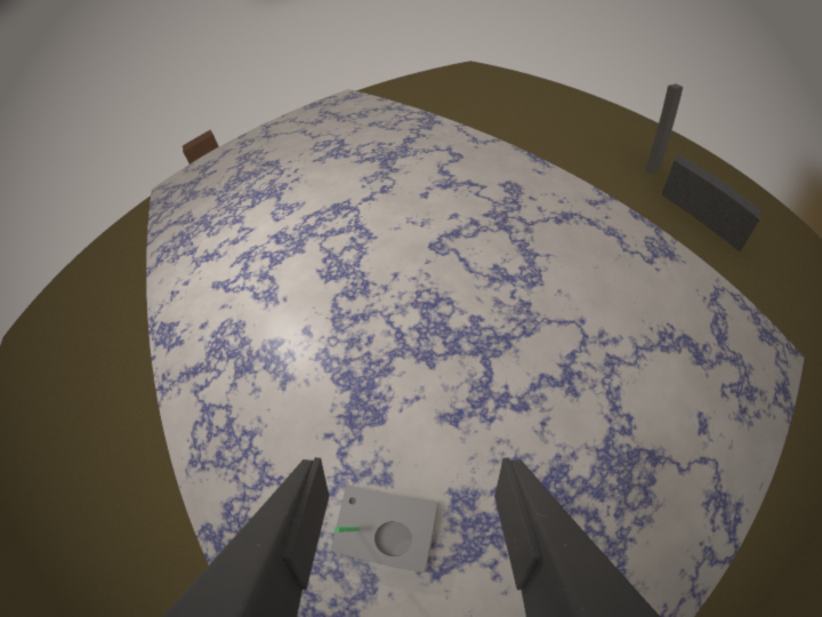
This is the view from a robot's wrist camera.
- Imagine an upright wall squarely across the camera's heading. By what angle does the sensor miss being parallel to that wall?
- 53°
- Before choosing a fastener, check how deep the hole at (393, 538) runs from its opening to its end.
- 16 millimeters
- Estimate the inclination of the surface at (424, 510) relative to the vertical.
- 90°
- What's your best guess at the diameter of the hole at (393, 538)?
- 40 millimeters
